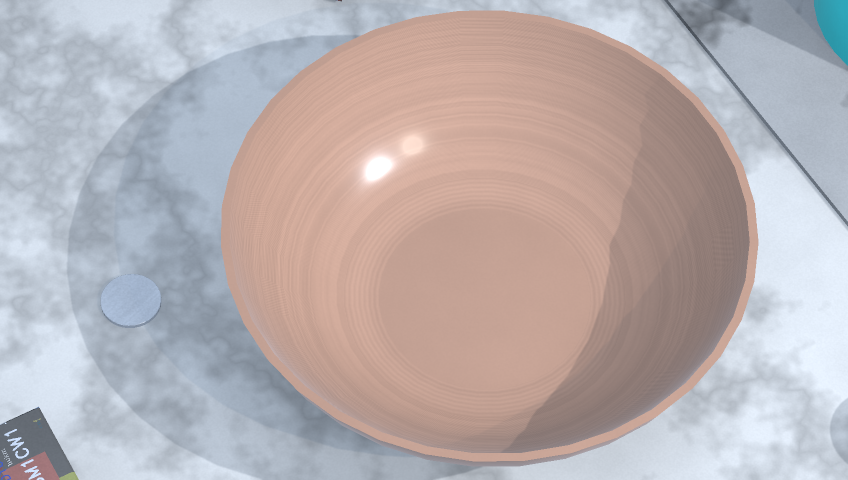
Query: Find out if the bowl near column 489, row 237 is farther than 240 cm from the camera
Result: nope
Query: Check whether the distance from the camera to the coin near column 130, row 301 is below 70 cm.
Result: nope
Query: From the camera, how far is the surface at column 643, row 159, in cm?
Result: 99.4 cm
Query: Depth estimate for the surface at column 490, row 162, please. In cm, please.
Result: 101.1 cm
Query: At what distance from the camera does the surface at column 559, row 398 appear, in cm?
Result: 96.2 cm
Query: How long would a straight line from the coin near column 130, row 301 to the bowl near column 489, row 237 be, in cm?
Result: 13.0 cm
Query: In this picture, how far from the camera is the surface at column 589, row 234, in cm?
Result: 99.9 cm
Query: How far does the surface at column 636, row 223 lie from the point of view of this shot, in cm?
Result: 99.4 cm
